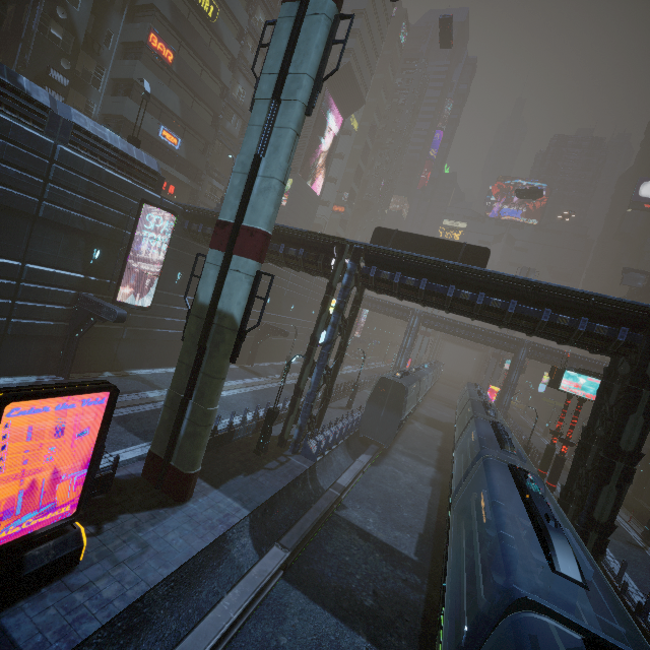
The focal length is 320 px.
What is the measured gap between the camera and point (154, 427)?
16406mm

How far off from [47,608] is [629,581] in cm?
2392

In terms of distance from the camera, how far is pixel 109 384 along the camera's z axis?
316 inches

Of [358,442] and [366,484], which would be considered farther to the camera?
[358,442]

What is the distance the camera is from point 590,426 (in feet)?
50.0

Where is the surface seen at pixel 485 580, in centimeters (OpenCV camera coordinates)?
(532, 844, 1074)

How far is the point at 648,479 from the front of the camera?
31.1m

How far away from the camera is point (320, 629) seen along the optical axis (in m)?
9.96

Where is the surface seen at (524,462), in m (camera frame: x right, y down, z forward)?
(9.32, 6.43, 15.18)

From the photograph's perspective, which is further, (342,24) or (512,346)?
(342,24)

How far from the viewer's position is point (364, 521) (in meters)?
16.0

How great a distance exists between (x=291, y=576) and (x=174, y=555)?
4.35 metres

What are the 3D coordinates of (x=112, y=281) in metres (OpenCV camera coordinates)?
(-13.00, -2.64, 19.86)

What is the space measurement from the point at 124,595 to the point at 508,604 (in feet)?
28.6

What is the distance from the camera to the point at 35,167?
49.5 ft

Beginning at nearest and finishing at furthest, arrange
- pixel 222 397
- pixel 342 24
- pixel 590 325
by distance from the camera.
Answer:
pixel 590 325
pixel 222 397
pixel 342 24

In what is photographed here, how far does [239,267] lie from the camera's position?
1136cm

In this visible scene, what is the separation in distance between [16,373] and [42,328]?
2.61m

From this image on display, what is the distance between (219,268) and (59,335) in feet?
42.8

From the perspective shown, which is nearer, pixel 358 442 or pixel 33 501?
pixel 33 501

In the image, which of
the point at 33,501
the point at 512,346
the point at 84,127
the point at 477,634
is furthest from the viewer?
the point at 512,346

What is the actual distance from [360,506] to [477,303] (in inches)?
473

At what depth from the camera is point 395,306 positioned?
46.2m
